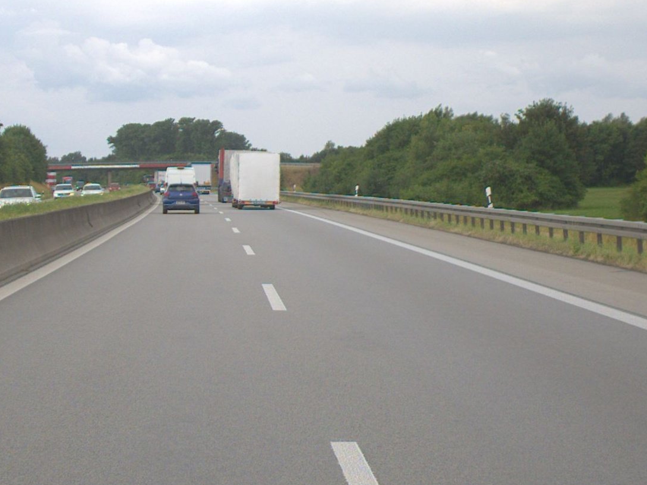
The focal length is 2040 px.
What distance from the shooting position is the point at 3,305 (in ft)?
77.9

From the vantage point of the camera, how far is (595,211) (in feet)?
144

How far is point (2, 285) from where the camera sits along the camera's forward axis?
91.6 ft

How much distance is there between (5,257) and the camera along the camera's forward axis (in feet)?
98.4

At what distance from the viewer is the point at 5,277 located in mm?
28439
